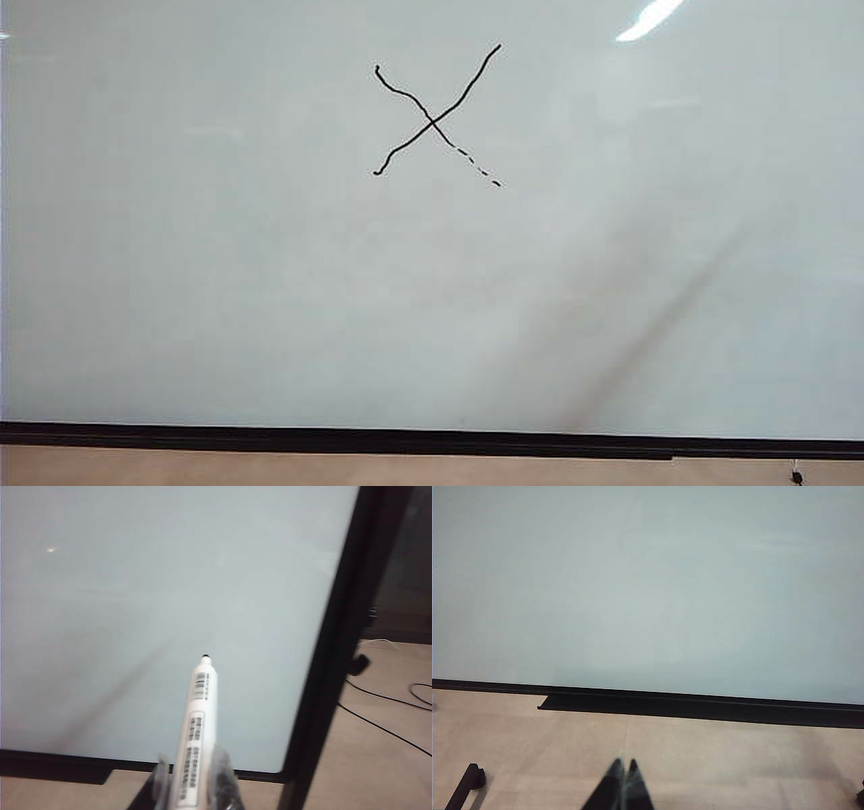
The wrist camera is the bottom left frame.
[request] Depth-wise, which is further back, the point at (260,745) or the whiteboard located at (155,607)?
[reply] point at (260,745)
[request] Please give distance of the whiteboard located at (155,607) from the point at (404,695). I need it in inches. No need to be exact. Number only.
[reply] 76
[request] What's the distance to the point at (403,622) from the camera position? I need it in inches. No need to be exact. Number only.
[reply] 91
